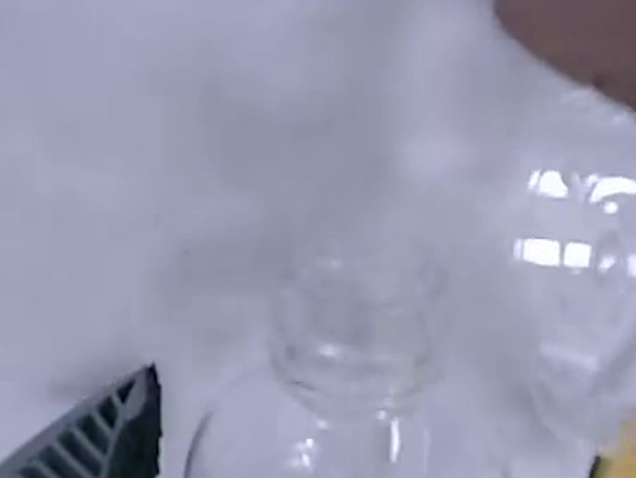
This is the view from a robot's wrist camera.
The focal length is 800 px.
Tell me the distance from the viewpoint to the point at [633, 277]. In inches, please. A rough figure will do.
5 inches.
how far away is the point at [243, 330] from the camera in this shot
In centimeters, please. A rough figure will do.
12 centimeters.
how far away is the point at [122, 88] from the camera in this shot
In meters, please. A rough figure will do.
0.10 meters.
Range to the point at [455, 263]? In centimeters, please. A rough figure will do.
12 centimeters.
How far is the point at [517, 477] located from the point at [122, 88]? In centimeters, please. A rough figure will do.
9 centimeters.
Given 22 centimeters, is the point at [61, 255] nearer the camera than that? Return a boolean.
True
